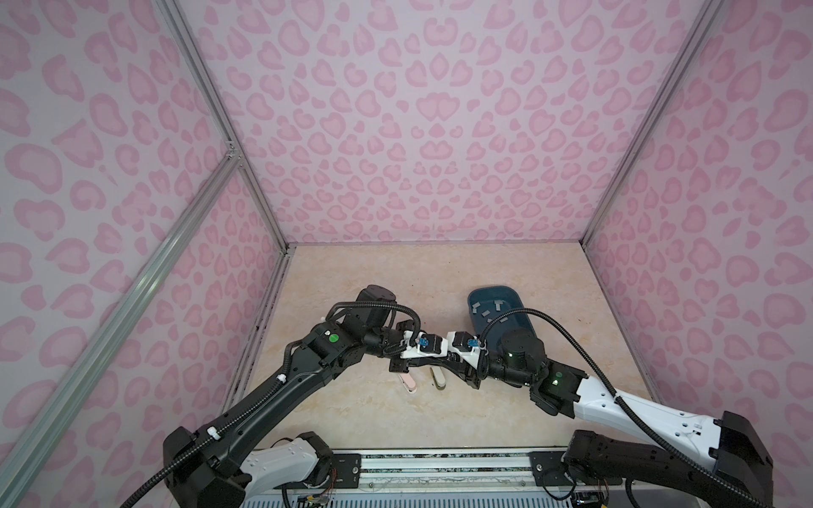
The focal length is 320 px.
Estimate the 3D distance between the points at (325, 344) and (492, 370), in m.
0.327
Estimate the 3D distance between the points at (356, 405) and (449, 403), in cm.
24.8
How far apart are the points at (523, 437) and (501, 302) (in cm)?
40.2
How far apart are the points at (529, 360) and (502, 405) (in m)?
0.358
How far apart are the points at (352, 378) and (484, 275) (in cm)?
56.5
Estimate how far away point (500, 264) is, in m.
1.173
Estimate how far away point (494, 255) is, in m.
1.193
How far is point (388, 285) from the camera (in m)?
1.113
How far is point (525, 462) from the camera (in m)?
0.770
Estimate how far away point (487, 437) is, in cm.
80.2
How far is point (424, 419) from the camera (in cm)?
82.8
